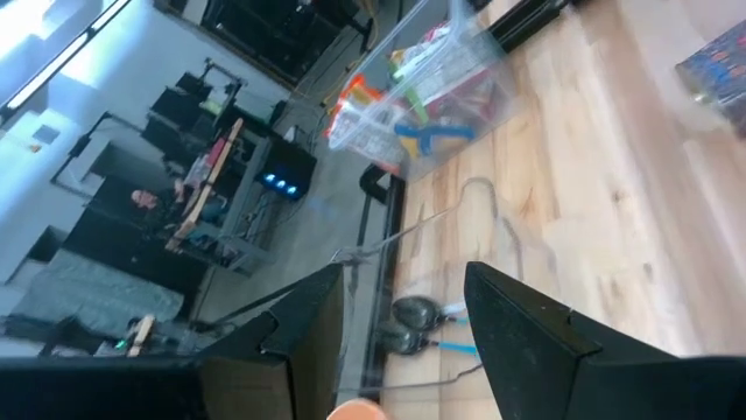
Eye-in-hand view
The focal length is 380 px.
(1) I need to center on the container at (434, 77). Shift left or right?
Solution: right
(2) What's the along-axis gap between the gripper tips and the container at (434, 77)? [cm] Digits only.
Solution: 40.8
